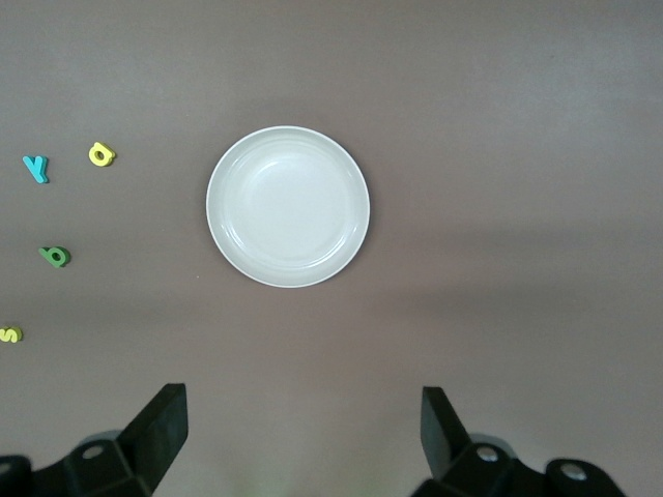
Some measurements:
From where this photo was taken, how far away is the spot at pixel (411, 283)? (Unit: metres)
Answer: The camera is 0.534 m from the spot at pixel (411, 283).
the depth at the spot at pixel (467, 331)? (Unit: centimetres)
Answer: Looks like 55.1 cm.
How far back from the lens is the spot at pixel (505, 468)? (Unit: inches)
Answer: It's about 3.9 in away.
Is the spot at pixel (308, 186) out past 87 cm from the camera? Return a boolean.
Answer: False
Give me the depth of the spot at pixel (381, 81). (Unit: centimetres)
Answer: 47.2 cm or so.
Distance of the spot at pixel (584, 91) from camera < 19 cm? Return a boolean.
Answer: False
